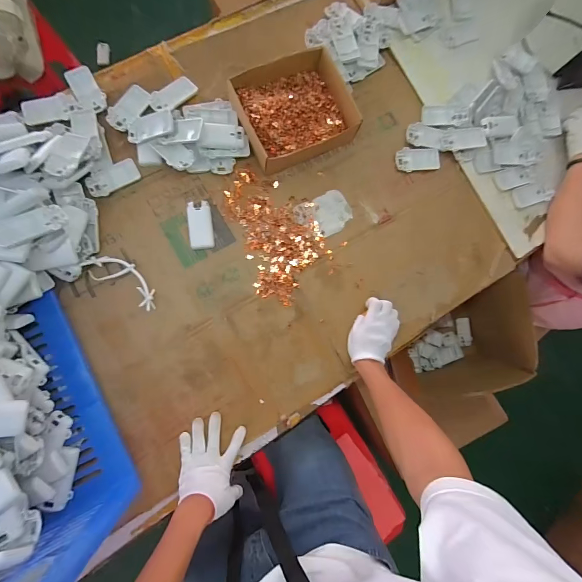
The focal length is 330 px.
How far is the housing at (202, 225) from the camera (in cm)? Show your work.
Edges: (197, 202), (203, 249)
Real span ≈ 9.2 cm
Span in pixels = √((203 − 197)² + (249 − 202)²) = 47 px
Depth = focal length × real span / span in pixels = 330 × 9.2 / 47 = 64.6 cm
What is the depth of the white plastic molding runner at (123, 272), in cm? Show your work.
Edges: (80, 264), (155, 307)
Real span ≈ 15.9 cm
Span in pixels = √((155 − 80)² + (307 − 264)²) = 86 px
Depth = focal length × real span / span in pixels = 330 × 15.9 / 86 = 61.0 cm
